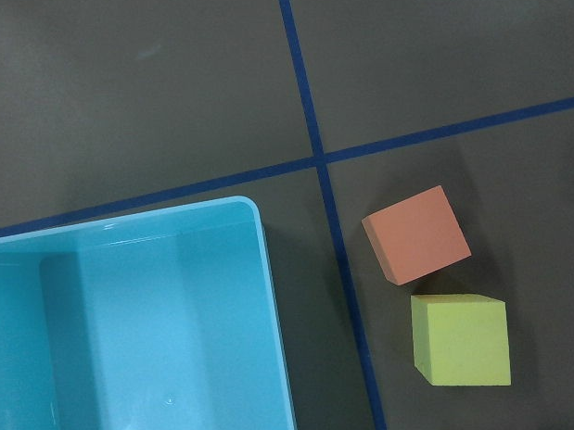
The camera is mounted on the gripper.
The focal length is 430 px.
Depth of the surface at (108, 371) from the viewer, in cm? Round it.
The range from the camera to the surface at (108, 371) is 41 cm.
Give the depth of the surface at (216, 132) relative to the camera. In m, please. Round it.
The camera is separated from the surface at (216, 132) by 0.42 m.
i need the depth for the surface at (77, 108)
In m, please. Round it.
From where the picture was taken, the surface at (77, 108) is about 0.43 m away.
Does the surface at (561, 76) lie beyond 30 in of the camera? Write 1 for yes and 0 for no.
0
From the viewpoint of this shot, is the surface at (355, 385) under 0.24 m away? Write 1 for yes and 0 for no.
0
